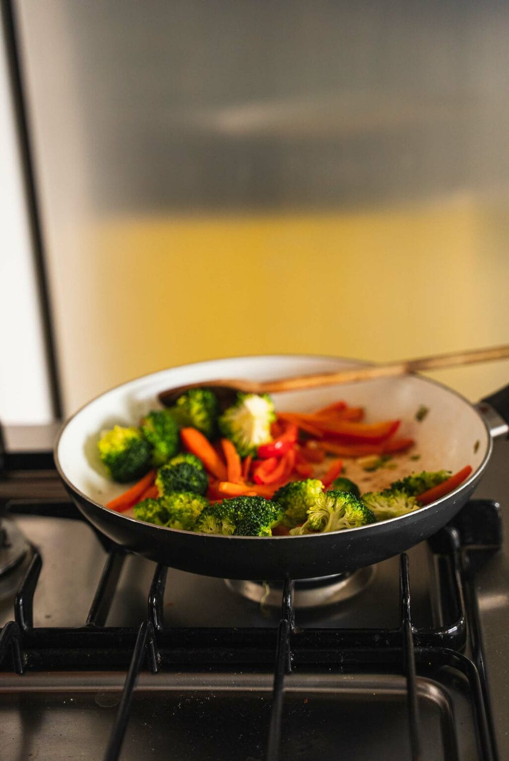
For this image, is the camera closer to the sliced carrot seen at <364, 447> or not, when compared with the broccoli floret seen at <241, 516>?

no

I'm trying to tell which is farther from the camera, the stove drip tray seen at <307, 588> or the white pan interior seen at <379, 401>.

The farther one is the white pan interior.

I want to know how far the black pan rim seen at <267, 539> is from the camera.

Maybe 611 millimetres.

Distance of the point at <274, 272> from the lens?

About 1066 millimetres from the camera.

